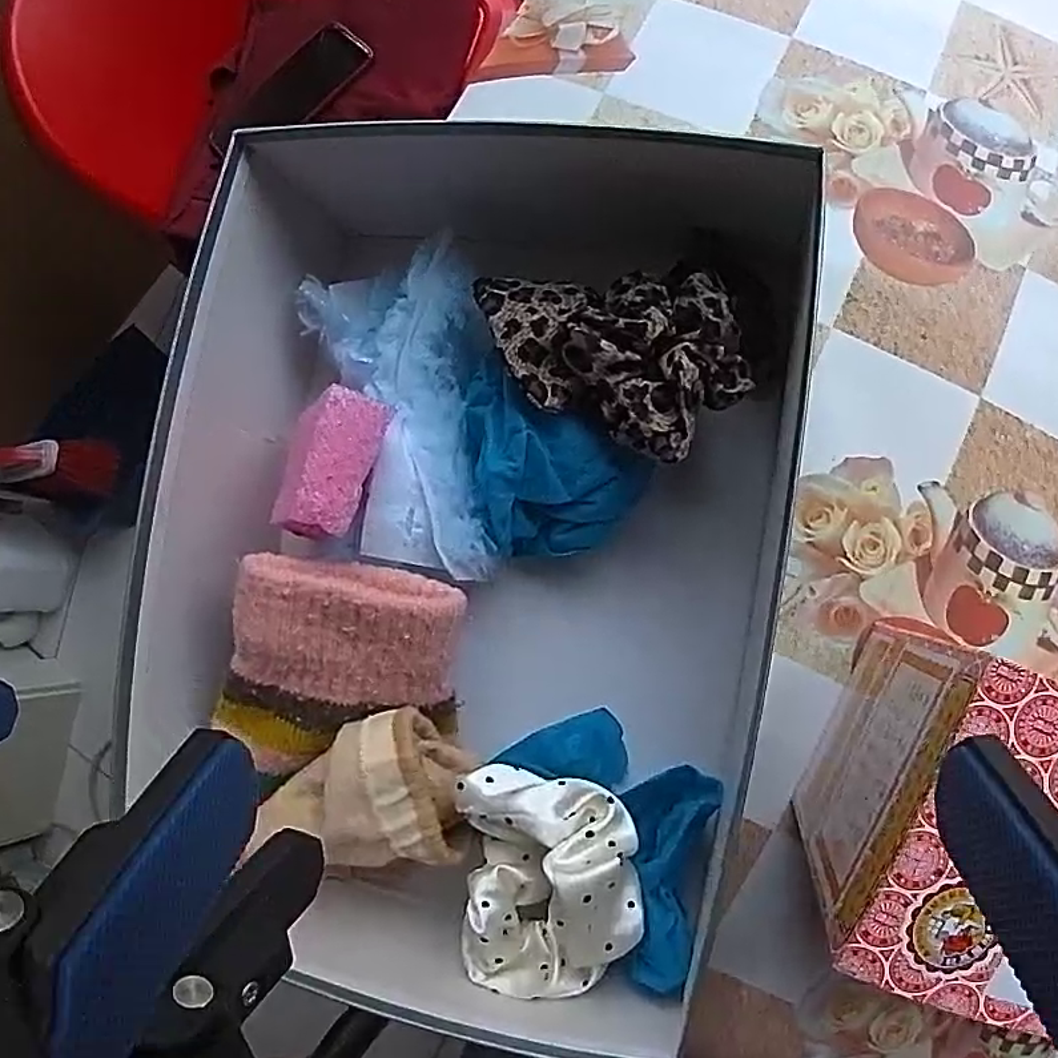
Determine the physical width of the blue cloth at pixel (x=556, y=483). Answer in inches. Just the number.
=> 2.6
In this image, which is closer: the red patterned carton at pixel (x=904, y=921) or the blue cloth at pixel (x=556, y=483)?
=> red patterned carton
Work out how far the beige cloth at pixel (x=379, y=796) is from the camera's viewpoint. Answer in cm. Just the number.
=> 25.3
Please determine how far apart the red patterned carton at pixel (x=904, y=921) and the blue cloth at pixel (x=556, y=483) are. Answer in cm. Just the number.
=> 17.8
